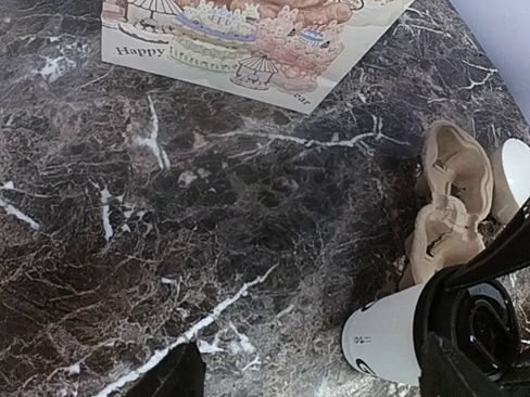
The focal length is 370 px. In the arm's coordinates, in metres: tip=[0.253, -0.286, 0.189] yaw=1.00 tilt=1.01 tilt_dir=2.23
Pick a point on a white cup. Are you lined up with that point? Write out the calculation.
White cup: pixel (391, 336)
Where the gripper would land if it went straight down: (195, 352)
Offset right in the picture ≈ 0.111 m
Offset up in the picture ≈ 0.011 m
Picture right, in the arm's axes = (cos(yaw), sin(yaw)) = (cos(1.00), sin(1.00)) = (0.540, 0.841)
Picture up, in the arm's axes = (-sin(yaw), cos(yaw)) = (-0.841, 0.540)
Move = offset right × picture right + offset up × picture up = 0.111 × (0.540, 0.841) + 0.011 × (-0.841, 0.540) = (0.051, 0.099) m
Target = tip + move = (0.253, -0.286) + (0.051, 0.099) = (0.304, -0.187) m
Length of the move = √(0.051² + 0.099²) = 0.111 m
Lined up (within 0.02 m)? 0.111 ≥ 0.02, so no
